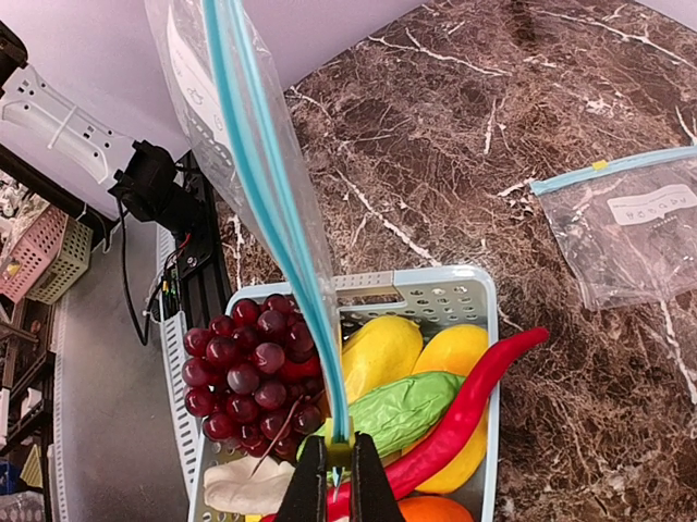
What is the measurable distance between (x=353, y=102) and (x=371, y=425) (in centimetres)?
42.7

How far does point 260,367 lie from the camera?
0.712 ft

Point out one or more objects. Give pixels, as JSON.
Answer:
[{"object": "zipper", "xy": [273, 218]}]

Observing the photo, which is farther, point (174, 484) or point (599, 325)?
point (174, 484)

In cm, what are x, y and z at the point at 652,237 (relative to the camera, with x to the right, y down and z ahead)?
(25.0, -1.9, 22.3)

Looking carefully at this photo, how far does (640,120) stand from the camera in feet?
0.894

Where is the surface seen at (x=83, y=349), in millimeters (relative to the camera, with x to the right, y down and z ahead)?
(-464, 159, 557)

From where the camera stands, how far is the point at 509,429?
0.765 feet

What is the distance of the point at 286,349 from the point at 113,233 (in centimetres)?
63.2

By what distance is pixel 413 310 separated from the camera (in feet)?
0.888

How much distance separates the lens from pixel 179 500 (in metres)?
0.328

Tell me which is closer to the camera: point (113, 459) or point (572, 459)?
point (572, 459)

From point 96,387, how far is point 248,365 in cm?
45.3

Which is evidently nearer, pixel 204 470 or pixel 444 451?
pixel 444 451

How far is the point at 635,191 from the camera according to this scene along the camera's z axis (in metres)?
0.246

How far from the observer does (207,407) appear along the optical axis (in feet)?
0.710

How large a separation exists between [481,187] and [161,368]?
429mm

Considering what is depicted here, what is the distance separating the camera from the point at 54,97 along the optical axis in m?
0.317
